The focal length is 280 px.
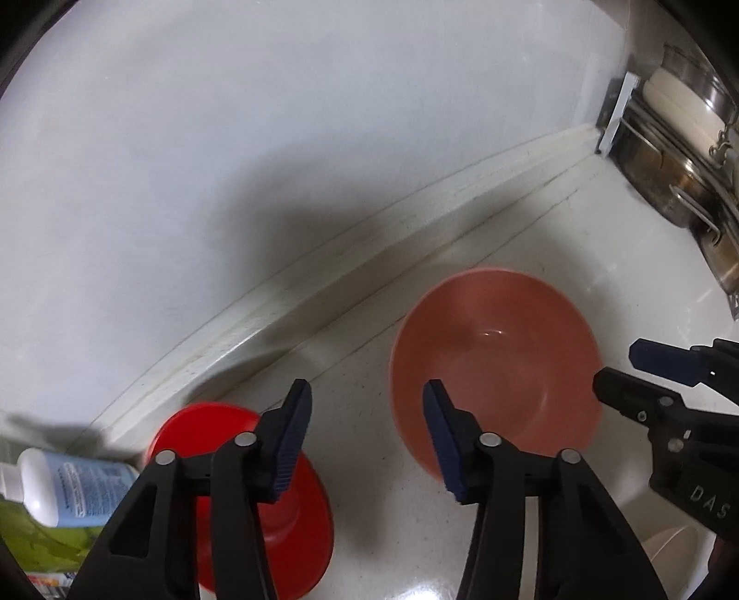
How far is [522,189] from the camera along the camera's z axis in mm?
225

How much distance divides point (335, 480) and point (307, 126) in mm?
194

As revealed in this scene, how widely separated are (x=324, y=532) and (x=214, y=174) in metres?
0.16

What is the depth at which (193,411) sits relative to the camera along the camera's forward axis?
12.2 cm

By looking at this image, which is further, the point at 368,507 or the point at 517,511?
the point at 368,507

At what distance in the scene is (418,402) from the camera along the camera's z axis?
14.4cm

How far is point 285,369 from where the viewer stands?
7.60 inches

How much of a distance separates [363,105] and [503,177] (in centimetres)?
15.0

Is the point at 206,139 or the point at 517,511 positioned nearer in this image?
the point at 517,511

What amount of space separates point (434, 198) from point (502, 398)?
0.14 m

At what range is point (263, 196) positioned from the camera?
11.5 centimetres

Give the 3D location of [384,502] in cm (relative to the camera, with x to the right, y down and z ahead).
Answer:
(1.1, 11.7, 14.8)

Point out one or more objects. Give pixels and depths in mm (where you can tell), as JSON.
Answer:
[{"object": "salmon-pink bowl", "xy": [503, 369], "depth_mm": 161}, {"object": "green package", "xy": [32, 540]}, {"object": "pale dish", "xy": [669, 549]}, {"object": "smaller red bowl", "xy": [304, 522]}, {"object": "white-and-blue bottle", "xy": [69, 485]}]

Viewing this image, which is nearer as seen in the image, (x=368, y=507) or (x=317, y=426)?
(x=368, y=507)

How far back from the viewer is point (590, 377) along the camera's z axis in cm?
12.0

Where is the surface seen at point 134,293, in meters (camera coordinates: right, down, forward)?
(-0.112, -0.010, 0.103)

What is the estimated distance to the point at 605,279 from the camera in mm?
192

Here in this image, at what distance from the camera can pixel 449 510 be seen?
0.14m
